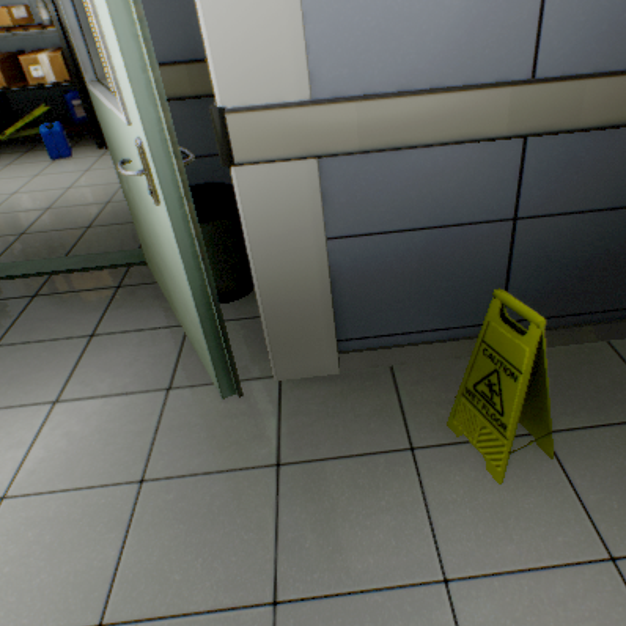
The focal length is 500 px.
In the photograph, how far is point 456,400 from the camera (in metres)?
1.84

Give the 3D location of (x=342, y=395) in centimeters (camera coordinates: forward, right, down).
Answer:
(213, 13, 35)

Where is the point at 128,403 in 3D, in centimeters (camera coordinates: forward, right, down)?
(225, -80, 40)

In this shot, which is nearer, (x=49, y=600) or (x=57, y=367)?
(x=49, y=600)

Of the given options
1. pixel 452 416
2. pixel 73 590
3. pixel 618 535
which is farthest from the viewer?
pixel 452 416

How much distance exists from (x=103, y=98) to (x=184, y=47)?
0.79 metres

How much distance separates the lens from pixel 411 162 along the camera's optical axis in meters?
1.77

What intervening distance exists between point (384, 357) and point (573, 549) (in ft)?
3.40

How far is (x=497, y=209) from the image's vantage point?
1872 millimetres

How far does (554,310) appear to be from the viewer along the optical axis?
2137 millimetres

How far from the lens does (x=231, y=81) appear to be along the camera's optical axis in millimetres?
1582

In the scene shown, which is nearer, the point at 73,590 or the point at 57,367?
the point at 73,590

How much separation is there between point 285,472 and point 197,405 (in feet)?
1.85

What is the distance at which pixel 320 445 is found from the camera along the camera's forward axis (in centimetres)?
192

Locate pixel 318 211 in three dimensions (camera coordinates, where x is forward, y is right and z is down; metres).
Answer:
(1.82, 0.03, -0.36)

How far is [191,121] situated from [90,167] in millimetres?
2956

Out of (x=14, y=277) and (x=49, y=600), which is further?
(x=14, y=277)

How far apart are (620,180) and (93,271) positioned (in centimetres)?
299

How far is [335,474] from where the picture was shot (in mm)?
1797

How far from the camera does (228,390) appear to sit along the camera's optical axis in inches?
84.4

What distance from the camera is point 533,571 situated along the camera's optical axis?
142cm

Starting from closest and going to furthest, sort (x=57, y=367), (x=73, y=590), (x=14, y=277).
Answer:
(x=73, y=590) < (x=57, y=367) < (x=14, y=277)

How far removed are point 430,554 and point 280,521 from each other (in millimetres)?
495
